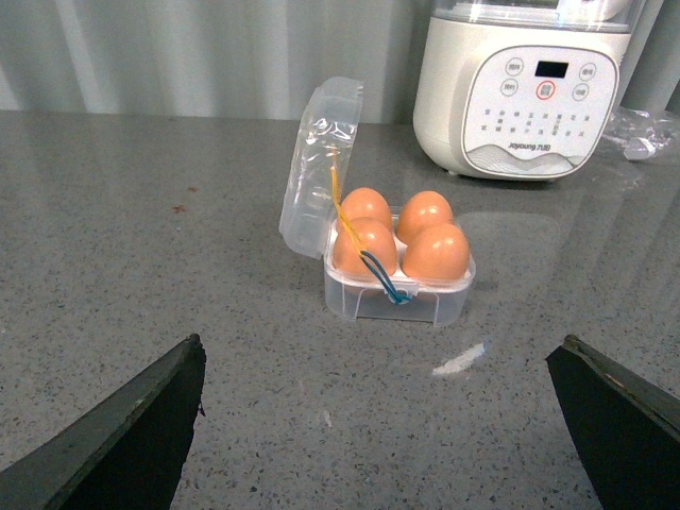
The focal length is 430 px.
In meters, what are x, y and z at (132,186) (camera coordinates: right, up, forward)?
(-0.222, 0.080, 0.451)

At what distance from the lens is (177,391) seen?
0.085 m

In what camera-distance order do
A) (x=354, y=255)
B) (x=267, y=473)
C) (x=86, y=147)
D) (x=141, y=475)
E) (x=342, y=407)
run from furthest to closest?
1. (x=86, y=147)
2. (x=354, y=255)
3. (x=342, y=407)
4. (x=267, y=473)
5. (x=141, y=475)

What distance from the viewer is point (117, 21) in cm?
60.9

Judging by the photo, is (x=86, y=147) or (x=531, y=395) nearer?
(x=531, y=395)

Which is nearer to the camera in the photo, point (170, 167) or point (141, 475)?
point (141, 475)

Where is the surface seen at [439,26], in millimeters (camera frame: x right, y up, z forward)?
(109, 257, 459)

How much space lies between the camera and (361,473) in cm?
18.7

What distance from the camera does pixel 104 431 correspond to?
0.223ft

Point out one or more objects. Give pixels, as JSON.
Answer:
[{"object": "yellow strand", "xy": [349, 227]}]

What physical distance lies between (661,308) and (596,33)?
0.265 m

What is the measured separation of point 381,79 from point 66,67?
1.591ft

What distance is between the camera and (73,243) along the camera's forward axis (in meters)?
0.347

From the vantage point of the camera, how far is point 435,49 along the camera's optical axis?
18.42 inches

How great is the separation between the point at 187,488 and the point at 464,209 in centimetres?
35.8

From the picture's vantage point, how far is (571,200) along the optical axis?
18.74 inches

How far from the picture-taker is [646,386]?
0.263 feet

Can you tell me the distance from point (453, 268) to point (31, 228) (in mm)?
356
